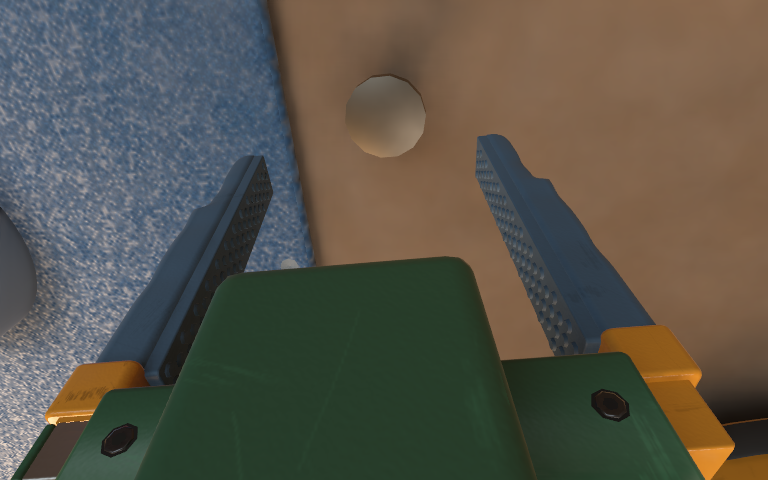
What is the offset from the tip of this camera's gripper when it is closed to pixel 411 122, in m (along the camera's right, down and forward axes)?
(0.020, -0.034, 0.061)

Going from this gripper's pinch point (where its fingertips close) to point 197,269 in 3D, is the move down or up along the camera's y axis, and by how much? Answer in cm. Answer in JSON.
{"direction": "down", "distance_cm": 3.7}

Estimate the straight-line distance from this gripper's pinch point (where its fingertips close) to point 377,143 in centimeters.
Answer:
7.2

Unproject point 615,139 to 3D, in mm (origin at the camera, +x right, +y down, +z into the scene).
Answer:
(148, -64, 270)

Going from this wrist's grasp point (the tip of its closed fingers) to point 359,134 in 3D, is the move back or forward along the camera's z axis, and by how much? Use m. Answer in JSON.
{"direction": "forward", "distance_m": 0.067}

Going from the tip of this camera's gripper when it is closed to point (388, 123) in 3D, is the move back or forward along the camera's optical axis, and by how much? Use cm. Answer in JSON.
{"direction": "forward", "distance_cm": 6.0}

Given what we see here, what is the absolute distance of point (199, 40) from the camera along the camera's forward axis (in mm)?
249

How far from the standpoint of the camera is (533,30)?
0.244 meters

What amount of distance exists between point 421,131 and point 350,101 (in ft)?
0.135

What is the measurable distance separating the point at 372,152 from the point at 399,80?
0.135ft

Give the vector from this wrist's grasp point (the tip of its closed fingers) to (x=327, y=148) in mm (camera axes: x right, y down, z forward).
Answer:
(-34, -33, 124)

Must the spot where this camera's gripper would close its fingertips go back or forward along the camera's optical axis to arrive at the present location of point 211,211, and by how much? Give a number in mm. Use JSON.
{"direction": "back", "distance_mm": 38}

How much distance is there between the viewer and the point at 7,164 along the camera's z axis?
0.302 metres

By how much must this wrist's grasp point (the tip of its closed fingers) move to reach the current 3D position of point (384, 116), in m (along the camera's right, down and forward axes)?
(0.005, -0.036, 0.058)

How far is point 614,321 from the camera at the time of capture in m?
0.081

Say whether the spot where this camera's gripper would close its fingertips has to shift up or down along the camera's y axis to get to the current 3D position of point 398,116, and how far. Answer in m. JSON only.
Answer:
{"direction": "up", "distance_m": 0.036}

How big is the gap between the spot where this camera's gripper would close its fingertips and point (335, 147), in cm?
13.1

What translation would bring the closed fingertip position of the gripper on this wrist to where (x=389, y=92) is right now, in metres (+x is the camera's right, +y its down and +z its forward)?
(0.008, -0.047, 0.054)

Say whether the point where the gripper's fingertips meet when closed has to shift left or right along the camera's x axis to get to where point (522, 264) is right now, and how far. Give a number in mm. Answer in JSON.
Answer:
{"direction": "right", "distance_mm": 42}

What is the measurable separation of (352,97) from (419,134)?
1.61 inches
